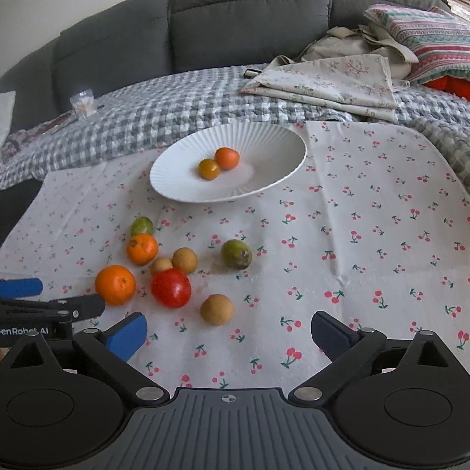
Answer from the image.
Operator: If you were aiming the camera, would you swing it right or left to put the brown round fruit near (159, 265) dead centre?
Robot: left
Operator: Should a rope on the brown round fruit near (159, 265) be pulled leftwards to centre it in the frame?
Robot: no
